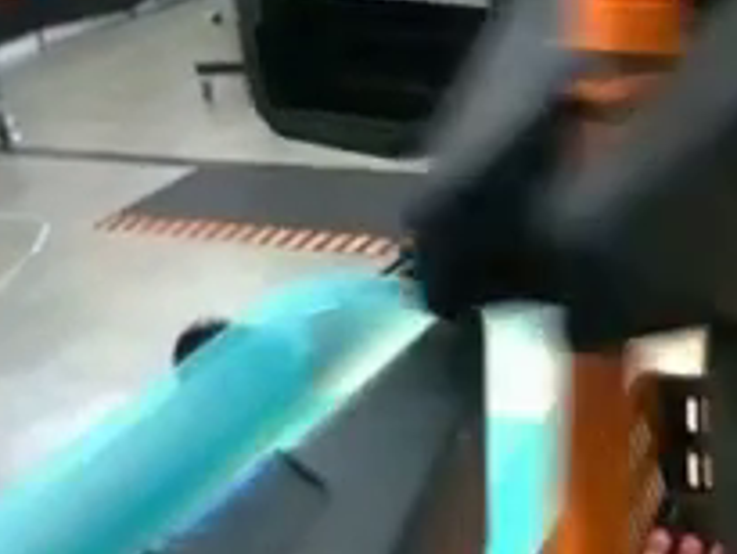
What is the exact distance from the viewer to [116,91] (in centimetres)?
493.1

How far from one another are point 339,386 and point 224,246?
2.608 metres

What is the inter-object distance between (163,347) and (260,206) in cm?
83.5

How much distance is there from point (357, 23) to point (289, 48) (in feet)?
0.046

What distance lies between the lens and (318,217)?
10.778 ft

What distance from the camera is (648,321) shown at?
97mm

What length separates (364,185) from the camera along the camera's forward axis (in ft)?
11.388

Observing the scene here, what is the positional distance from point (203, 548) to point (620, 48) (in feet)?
0.200

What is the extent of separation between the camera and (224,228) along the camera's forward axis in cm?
335.3

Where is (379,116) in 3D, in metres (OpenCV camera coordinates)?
(0.002, -0.027, 0.197)

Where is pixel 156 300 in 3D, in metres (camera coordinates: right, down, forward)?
(-0.512, 0.050, 2.962)

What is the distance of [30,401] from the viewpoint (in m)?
2.599

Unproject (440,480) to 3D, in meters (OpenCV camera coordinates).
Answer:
(0.005, 0.012, 0.073)

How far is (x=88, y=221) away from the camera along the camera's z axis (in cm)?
357.7

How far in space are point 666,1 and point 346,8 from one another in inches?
3.69

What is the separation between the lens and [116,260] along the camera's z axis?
128.47 inches

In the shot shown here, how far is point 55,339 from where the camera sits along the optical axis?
2868mm
